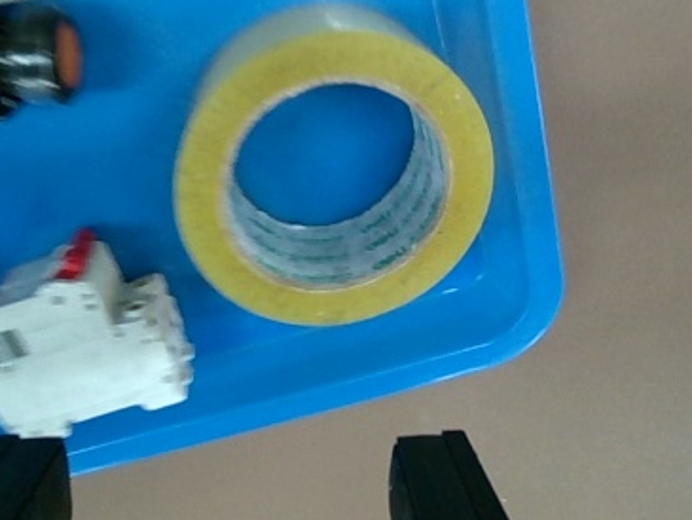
- What depth would a depth sensor at the camera report for the spot at (54,376)? Use millimetres. Just the number.
= 281
- Which is nearer to the camera, would you say: the spot at (325,27) or the spot at (184,509)?
= spot at (325,27)
- Report the depth value at the spot at (55,183). Use millimetres. Just the number.
= 279
- depth from camera for the spot at (181,95)
Use millimetres. Just the number.
= 270
- Not the pixel distance, the real one: how far is the spot at (325,27) from the spot at (54,376)? Use millimetres. Just the number.
= 169
